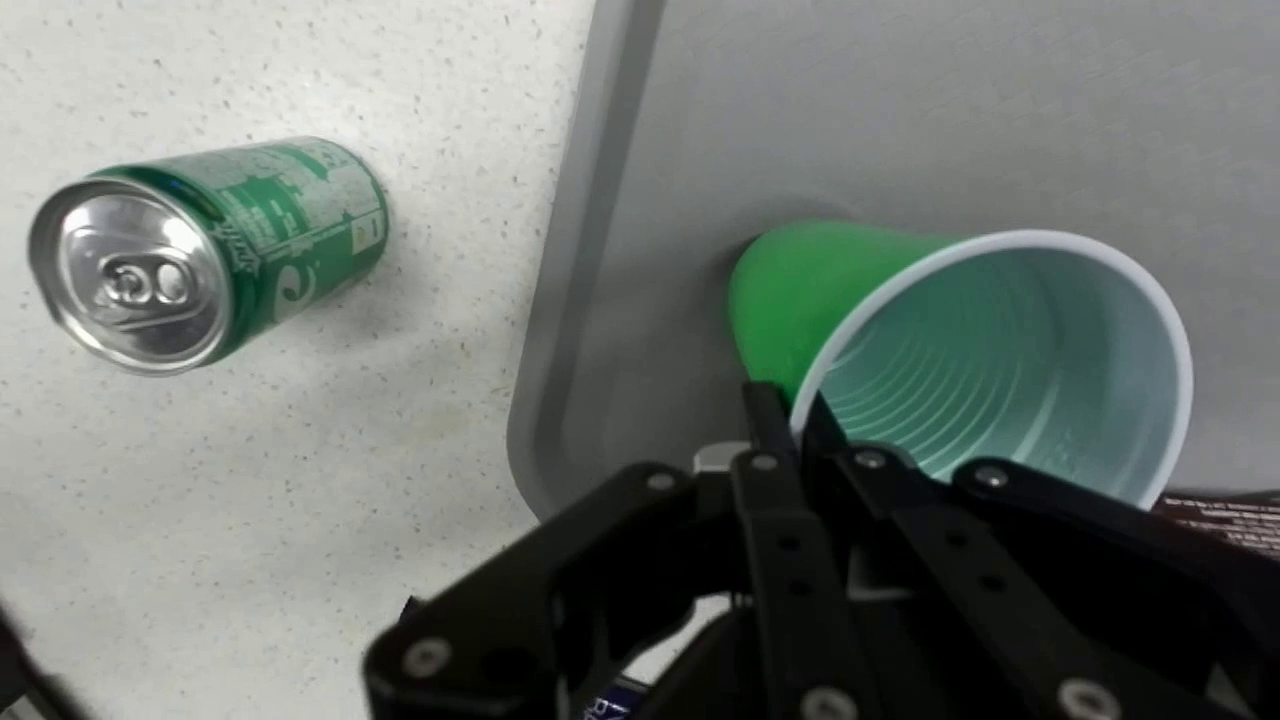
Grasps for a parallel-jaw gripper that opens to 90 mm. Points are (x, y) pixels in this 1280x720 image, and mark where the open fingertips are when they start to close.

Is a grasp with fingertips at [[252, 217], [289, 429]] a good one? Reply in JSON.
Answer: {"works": false, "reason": "finger_hits_object"}

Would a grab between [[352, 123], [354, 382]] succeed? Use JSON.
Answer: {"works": false, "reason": "misses"}

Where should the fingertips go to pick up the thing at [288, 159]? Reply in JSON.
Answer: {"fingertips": [[135, 122], [271, 369]]}

